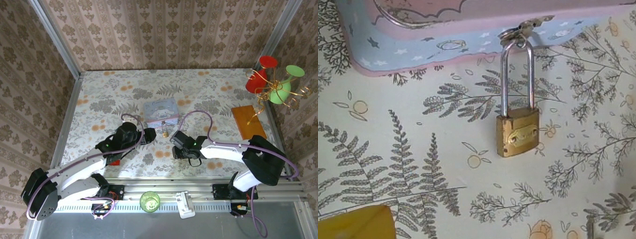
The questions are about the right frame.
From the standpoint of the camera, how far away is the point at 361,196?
19.9cm

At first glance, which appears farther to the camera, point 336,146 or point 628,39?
point 628,39

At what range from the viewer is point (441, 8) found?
0.157 m

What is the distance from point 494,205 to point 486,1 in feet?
0.408

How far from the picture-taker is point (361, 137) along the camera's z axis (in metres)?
0.205

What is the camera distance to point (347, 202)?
0.195 metres

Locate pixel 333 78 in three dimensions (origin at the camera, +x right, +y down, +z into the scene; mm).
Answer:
(-77, -22, 205)

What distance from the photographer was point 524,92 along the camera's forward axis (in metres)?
0.259

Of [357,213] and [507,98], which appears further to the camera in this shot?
[507,98]

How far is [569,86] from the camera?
0.280m

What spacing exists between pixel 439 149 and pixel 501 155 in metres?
0.039

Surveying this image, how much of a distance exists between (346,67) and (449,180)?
8.7cm

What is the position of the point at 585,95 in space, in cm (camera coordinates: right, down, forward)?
(8.7, -1.9, 28.5)

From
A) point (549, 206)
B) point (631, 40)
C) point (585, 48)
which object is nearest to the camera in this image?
point (549, 206)

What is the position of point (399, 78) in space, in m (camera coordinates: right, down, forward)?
(-0.046, -0.024, 0.221)

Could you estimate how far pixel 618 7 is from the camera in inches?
8.58

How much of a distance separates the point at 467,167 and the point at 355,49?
0.305 ft

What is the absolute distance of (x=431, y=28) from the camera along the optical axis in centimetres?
15.6

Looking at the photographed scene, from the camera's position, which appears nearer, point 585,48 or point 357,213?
point 357,213

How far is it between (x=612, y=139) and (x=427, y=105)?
155mm

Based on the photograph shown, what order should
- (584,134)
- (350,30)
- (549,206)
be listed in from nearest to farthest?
(350,30) → (549,206) → (584,134)

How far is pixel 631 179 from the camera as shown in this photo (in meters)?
0.288

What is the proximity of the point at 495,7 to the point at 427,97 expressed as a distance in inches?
3.08
